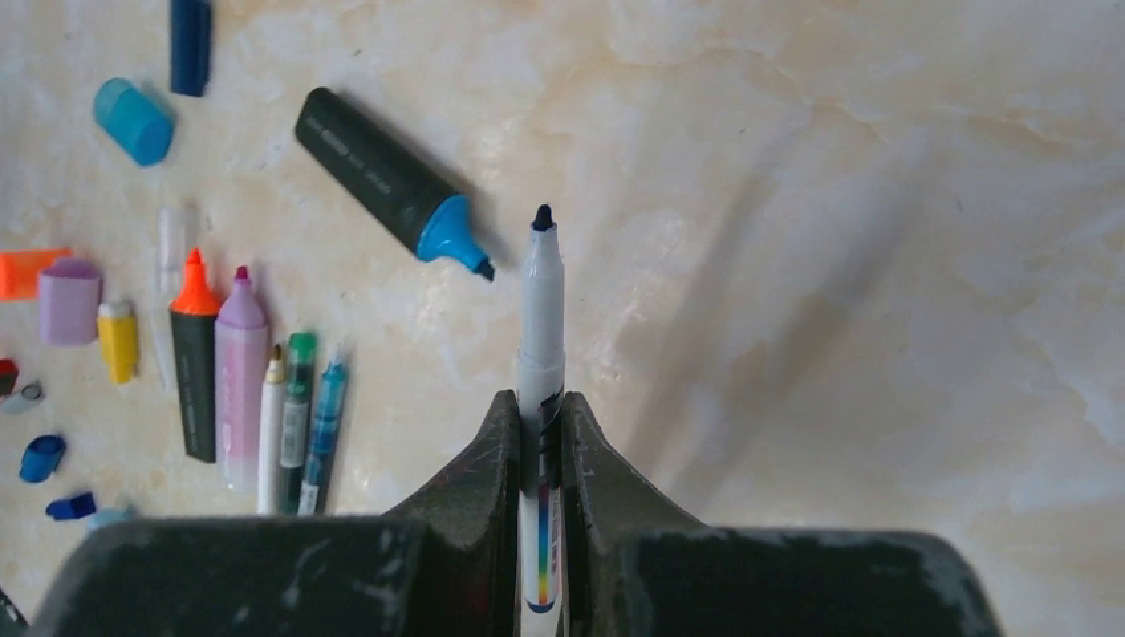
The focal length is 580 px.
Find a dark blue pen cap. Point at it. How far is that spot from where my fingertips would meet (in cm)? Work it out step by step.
Where the fingertips would meet: pixel (547, 401), depth ≈ 14.9 cm
Dark blue pen cap: pixel (44, 450), depth ≈ 33.4 cm
Forward = object depth - fingertip depth = 33.4 - 14.9 = 18.5 cm
Right of the fingertips ≈ -30.2 cm
Down from the fingertips ≈ 5.5 cm
Straight-line distance = √(forward² + right² + down²) = √(18.5² + (-30.2)² + 5.5²) = 35.8 cm
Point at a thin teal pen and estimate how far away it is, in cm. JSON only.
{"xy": [333, 378], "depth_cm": 23.0}
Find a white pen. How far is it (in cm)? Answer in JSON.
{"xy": [540, 319], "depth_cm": 10.6}
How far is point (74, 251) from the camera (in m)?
0.31
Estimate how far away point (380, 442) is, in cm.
23.4
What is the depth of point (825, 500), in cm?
16.4
